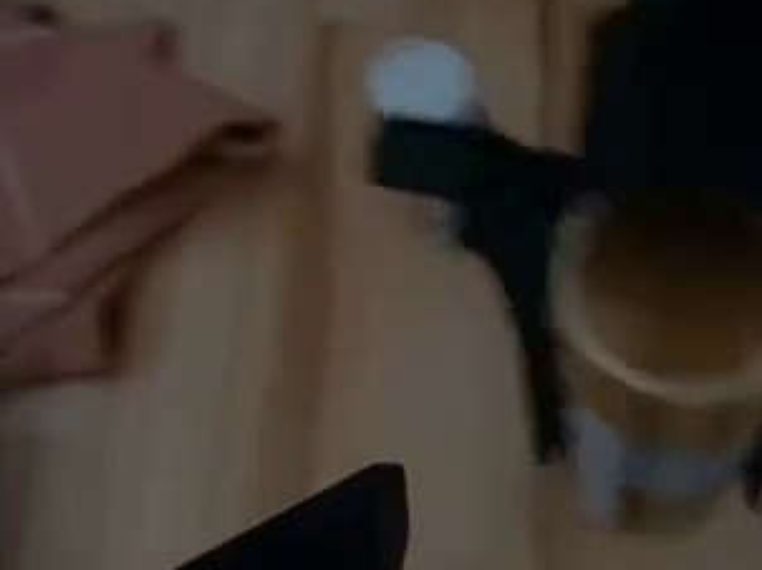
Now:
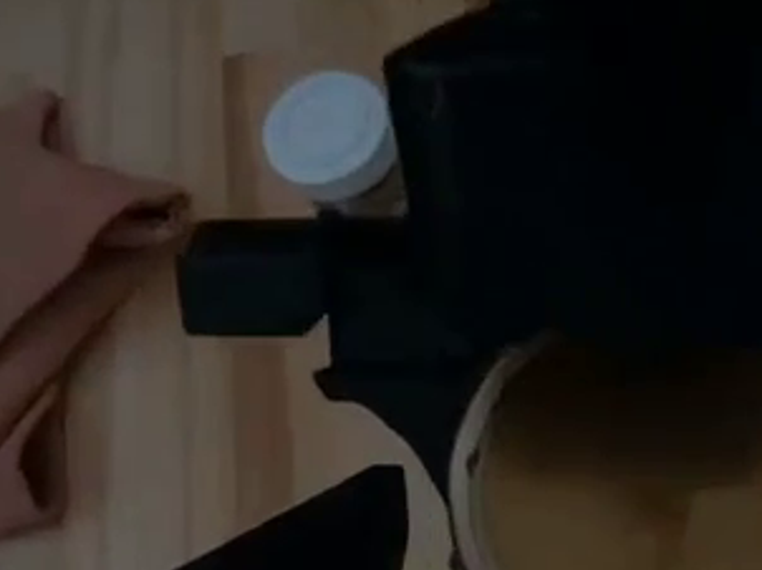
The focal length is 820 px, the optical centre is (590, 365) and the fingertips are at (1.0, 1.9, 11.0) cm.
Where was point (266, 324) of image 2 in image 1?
[442, 184]
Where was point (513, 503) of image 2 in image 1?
[595, 292]
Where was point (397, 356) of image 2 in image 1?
[513, 218]
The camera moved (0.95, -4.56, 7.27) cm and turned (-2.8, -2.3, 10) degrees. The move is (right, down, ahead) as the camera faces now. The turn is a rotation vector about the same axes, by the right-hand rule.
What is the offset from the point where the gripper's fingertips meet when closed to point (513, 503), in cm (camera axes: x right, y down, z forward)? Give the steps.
Same point in image 1: (595, 292)
Lens distortion: small
Without the rotation = (595, 292) rotated by (2.8, 2.3, -10) degrees = (612, 249)
Shift in y = 249 - 503 = -254 px
Pixels from centre = 249 - 365 = -116 px
Depth = (focal length * move down - pixels from centre * move ahead) / shift = (820 * (-4.56) - (-116) * 7.27) / (-254) = (-3739.2 - (-843.32)) / (-254) = -2895.88 / (-254) = 11.4 cm
Right of the camera = (x - centre x) * depth / focal length = (513 - 590) * 11.4 / 820 = -1.1 cm
Down from the camera = (y - centre y) * depth / focal length = (503 - 365) * 11.4 / 820 = 1.9 cm
From the fingertips = (right, down, depth) - fingertips = (-1.1, 1.9, 11.4) - (1.0, 1.9, 11.0) = (-2.1, 0.0, 0.4) cm
If I closed now, would that point be between the fingertips? maybe
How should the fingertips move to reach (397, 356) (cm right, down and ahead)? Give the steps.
Same point in image 1: (513, 218)
Lens distortion: small
Without the rotation = (513, 218) rotated by (2.8, 2.3, -10) degrees = (517, 190)
Shift in y = 190 - 356 = -166 px
Pixels from centre = 190 - 365 = -175 px
Depth = (focal length * move down - pixels from centre * move ahead) / shift = (820 * (-4.56) - (-175) * 7.27) / (-166) = (-3739.2 - (-1272.25)) / (-166) = -2466.95 / (-166) = 14.9 cm
Right of the camera = (x - centre x) * depth / focal length = (397 - 590) * 14.9 / 820 = -3.5 cm
Down from the camera = (y - centre y) * depth / focal length = (356 - 365) * 14.9 / 820 = -0.2 cm
From the fingertips = (right, down, depth) - fingertips = (-3.5, -0.2, 14.9) - (1.0, 1.9, 11.0) = (-4.5, -2.1, 3.9) cm
If I closed now, would that point be between the fingertips? no
